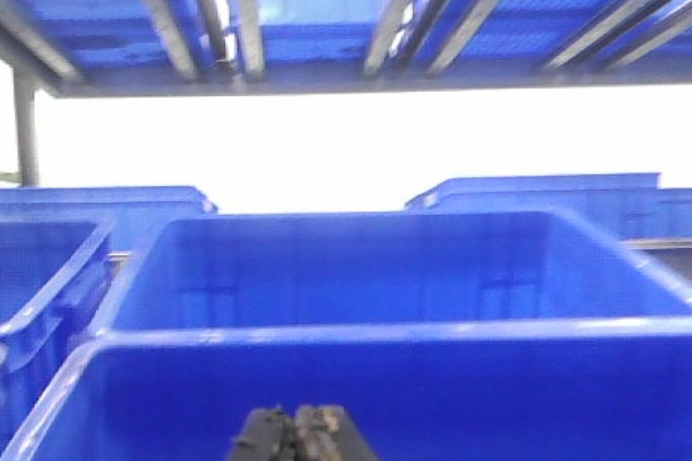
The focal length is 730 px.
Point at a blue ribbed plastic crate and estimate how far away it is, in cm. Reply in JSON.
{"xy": [135, 213], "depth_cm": 133.1}
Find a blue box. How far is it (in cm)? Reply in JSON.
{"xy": [242, 271], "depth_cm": 77.2}
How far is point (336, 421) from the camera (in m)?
0.116
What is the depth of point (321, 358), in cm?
47.2
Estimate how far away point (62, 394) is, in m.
0.404
